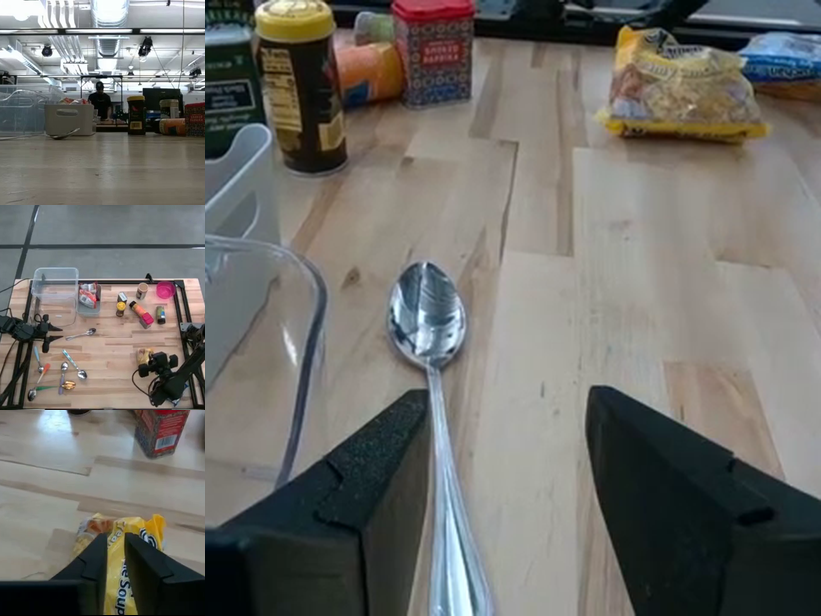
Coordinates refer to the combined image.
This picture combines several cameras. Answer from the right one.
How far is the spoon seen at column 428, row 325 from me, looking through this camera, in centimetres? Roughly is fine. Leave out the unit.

27

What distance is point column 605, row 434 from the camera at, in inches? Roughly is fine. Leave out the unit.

4

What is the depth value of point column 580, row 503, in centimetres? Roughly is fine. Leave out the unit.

22

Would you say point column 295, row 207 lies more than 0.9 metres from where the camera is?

No

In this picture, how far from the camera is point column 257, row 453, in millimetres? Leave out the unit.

222

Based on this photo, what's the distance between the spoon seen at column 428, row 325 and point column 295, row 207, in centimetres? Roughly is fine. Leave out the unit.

16

